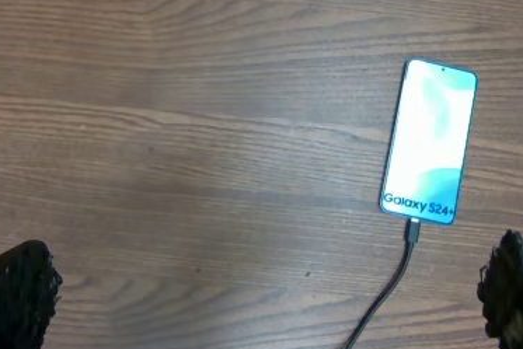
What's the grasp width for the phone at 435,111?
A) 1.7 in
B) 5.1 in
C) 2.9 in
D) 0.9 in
C

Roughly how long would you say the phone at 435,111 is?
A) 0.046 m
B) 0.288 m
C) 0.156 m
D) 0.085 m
C

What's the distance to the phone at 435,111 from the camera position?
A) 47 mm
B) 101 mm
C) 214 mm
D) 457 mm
D

